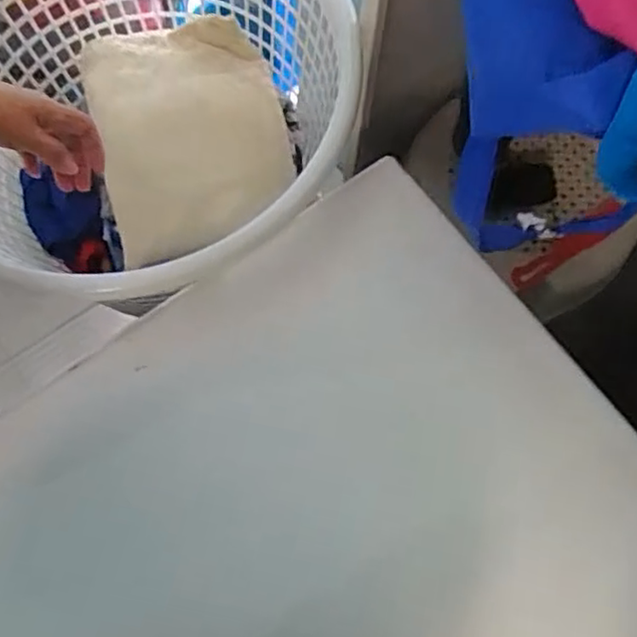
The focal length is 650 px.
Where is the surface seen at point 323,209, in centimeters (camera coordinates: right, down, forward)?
(0.4, -10.3, 61.8)

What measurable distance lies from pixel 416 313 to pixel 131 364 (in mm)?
259

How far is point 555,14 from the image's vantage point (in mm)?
414

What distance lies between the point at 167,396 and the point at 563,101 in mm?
397

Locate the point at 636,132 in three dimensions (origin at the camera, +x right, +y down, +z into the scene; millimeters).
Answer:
(201, -118, 414)

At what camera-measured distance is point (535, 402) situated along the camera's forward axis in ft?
1.859

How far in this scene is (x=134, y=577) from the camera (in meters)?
0.567

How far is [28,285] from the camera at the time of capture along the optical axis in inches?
21.99

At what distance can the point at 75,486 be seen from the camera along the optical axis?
0.578 meters

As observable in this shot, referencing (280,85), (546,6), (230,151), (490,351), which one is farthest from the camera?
(280,85)

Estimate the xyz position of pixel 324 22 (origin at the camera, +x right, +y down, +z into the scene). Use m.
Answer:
(0.007, -0.306, 0.679)

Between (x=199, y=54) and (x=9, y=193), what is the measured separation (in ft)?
0.936

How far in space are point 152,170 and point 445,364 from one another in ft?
1.277

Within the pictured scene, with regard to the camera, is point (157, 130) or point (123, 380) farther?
point (157, 130)

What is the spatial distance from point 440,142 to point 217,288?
0.441 m

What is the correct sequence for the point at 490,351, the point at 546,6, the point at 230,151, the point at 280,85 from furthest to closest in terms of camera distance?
the point at 280,85, the point at 230,151, the point at 490,351, the point at 546,6

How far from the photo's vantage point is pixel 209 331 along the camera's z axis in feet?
1.932

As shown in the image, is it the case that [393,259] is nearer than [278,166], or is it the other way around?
[393,259]

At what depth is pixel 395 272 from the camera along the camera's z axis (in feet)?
1.981

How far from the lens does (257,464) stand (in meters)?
0.590

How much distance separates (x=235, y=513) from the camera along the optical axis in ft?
1.922

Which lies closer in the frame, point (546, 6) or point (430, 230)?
point (546, 6)

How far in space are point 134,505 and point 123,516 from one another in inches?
0.52
